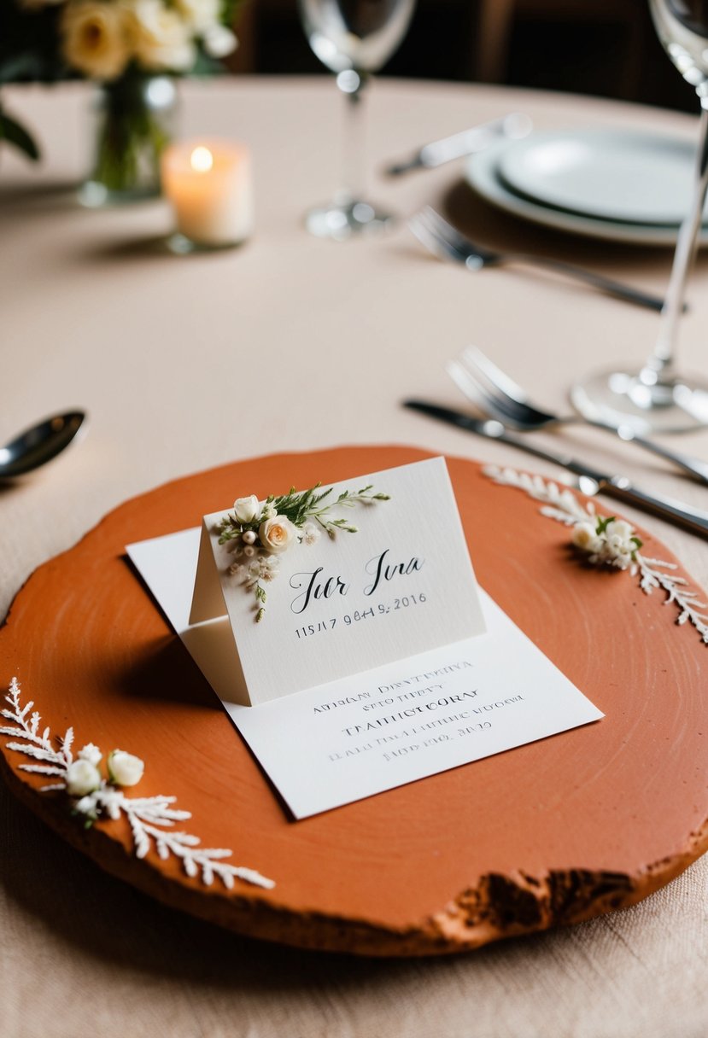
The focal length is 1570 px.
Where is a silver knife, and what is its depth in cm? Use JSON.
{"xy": [463, 143], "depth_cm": 134.5}
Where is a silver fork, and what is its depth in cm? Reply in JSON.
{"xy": [489, 258], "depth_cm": 115.0}
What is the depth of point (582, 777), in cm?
73.2
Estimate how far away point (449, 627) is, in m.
0.789
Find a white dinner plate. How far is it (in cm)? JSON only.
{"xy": [605, 174], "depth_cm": 123.4}
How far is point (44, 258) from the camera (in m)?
1.151
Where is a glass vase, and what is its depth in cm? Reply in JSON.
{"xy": [130, 138], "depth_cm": 120.9}
